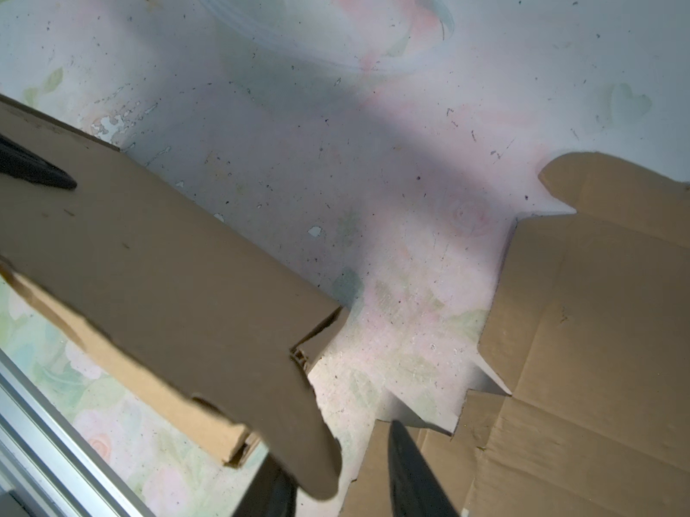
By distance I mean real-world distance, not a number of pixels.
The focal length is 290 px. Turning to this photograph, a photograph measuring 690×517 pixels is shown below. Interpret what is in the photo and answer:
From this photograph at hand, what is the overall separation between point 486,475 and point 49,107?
55.5 cm

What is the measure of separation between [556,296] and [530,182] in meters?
0.096

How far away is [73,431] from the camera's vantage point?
0.287 m

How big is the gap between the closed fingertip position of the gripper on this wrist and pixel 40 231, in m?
0.118

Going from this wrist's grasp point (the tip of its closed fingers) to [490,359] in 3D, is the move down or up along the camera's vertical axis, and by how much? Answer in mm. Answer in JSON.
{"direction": "down", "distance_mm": 27}

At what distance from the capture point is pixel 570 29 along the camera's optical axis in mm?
274

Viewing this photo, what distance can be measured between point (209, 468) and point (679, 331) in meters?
0.432

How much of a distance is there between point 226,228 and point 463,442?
0.275m

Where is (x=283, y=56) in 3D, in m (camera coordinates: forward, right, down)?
(0.295, -0.061, -0.186)

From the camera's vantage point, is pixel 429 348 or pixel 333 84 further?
pixel 333 84

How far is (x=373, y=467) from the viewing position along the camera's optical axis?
0.248 m

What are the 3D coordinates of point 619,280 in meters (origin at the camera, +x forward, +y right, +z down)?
(0.252, 0.232, 0.017)

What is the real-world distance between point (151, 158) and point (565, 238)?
400 millimetres

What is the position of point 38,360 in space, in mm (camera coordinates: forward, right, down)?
(296, -324, 101)

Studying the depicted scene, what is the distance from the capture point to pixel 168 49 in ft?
1.007

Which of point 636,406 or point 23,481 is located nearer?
point 636,406

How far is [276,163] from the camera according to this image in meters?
0.288

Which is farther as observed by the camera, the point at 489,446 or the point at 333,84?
the point at 333,84

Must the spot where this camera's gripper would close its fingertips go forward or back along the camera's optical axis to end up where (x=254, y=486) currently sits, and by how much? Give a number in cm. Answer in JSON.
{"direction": "back", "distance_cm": 2.6}

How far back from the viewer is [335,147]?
284mm

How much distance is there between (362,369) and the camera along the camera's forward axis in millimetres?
267

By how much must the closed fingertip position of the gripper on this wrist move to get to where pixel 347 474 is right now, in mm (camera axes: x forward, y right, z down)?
(170, 5, 132)

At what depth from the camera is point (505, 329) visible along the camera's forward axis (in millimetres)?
251

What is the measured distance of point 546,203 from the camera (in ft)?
0.866

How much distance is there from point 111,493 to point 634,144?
580 mm
